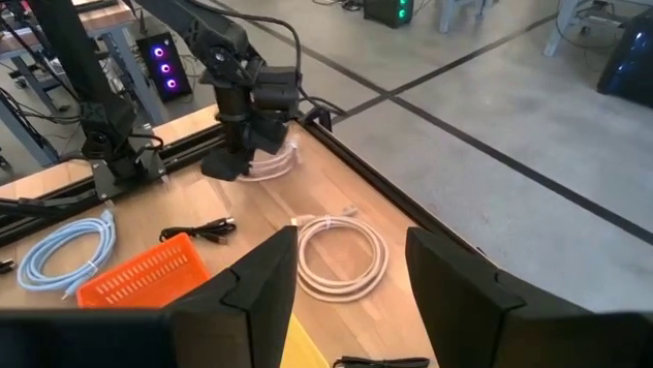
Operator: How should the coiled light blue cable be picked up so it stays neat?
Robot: Grip the bundled strands together at one side of the coil and lift gently so it doesn't unravel.
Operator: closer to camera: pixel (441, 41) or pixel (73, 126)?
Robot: pixel (73, 126)
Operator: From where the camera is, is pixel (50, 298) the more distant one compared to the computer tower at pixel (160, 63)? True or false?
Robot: false
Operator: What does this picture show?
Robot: A gripper's two black fingers point toward a wooden table holding coiled cables and an orange basket, with a black robot arm opposite and a grey floor beyond.
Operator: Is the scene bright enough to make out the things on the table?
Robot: Yes, the lighting is bright enough to see them clearly.
